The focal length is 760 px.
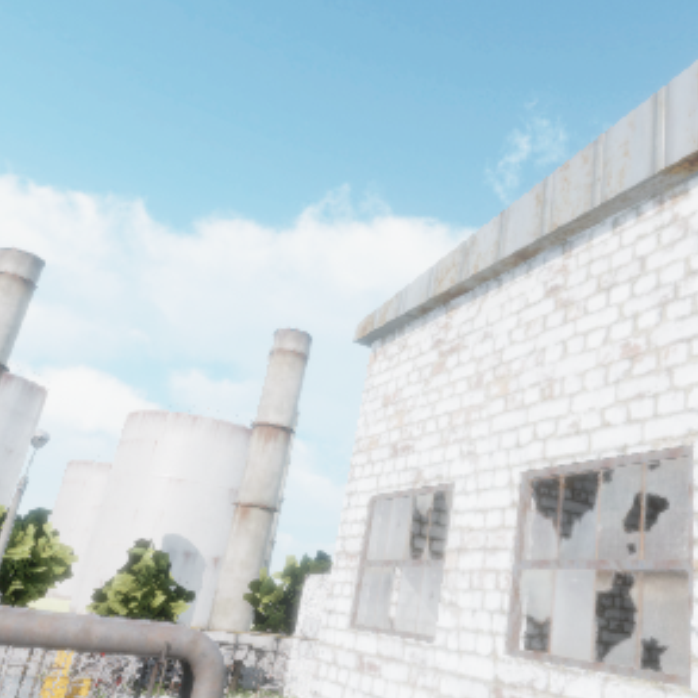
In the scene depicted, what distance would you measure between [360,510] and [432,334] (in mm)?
3361

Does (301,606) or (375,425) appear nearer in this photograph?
(375,425)

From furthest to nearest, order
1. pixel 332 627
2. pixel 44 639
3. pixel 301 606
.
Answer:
pixel 301 606 → pixel 44 639 → pixel 332 627

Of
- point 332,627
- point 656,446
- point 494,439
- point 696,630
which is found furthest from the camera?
point 332,627

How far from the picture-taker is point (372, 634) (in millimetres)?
12065

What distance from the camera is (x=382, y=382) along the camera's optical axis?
14478mm

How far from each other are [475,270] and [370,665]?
6.14 meters

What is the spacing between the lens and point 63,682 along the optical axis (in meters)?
36.0

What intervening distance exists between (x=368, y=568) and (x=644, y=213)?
7.70 meters

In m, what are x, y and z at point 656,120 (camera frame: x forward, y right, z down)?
(8.32, 3.62, -2.70)

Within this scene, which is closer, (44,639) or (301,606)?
(44,639)

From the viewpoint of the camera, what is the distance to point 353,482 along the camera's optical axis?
47.2 ft

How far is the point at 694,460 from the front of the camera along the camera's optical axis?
22.7ft

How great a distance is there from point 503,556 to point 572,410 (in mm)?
2032

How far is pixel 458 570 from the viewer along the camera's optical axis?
10.3 metres

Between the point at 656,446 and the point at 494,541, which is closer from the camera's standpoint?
the point at 656,446

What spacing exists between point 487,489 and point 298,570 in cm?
5519

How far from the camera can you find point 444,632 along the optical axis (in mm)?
10218

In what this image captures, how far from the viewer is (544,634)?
15.3m

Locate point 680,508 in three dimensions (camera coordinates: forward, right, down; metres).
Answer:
(17.44, 8.00, 3.84)

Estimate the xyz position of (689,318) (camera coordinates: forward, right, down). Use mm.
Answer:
(7433, 3562, -320)

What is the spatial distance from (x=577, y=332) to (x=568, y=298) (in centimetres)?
59

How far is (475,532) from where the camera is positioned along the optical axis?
10.2 metres
